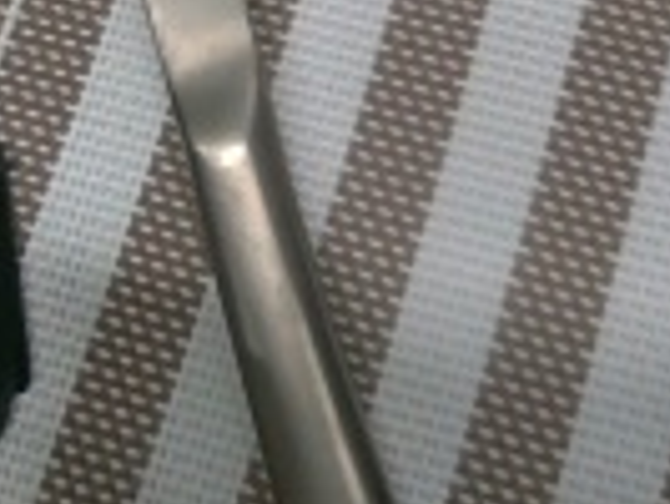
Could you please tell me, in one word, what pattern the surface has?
Striped
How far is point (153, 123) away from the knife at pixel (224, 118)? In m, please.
0.01
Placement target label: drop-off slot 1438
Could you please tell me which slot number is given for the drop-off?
The drop-off slot number is 1438.
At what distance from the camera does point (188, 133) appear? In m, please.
0.14
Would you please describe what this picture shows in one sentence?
A close-up of a metal utensil, which looks like a knife, lying across a woven surface with brown and whitish stripes, with a dark object at the left edge.
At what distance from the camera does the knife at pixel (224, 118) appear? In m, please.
0.13
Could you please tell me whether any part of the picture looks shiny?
Yes, the metal utensil has a shiny surface.
